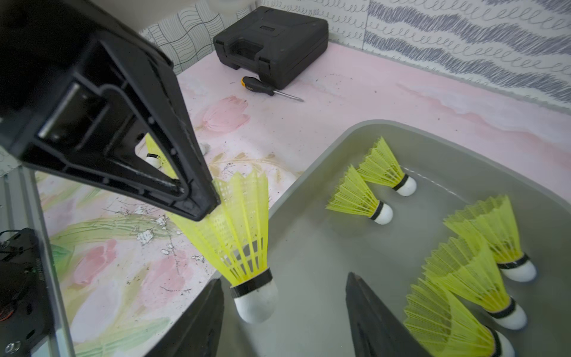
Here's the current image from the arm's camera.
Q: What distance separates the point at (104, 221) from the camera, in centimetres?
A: Around 34.3 cm
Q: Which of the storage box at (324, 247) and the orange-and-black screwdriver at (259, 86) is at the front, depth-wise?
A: The storage box
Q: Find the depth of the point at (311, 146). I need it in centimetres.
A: Around 35.8 cm
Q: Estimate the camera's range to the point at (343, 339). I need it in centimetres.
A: Around 21.3 cm
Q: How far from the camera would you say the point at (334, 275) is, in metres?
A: Around 0.245 m
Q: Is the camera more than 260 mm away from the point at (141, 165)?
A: Nope
